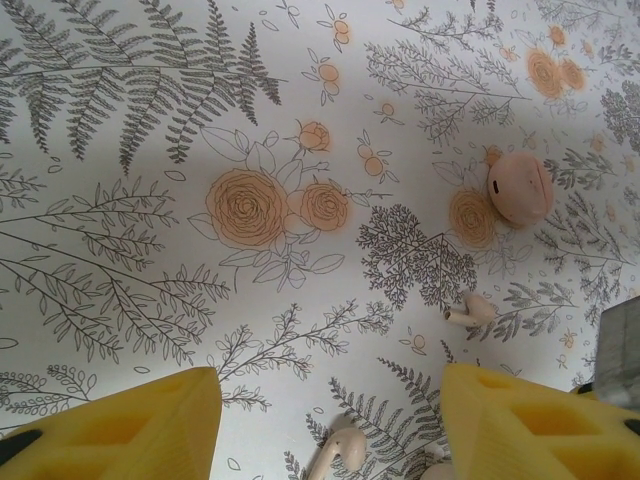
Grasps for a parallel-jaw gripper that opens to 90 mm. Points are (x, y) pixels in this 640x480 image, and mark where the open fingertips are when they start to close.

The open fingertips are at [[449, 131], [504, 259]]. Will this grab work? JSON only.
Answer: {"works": false, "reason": "misses"}

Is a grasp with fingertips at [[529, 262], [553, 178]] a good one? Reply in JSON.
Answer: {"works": false, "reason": "slips"}

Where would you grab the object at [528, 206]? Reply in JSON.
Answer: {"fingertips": [[493, 143], [533, 239]]}

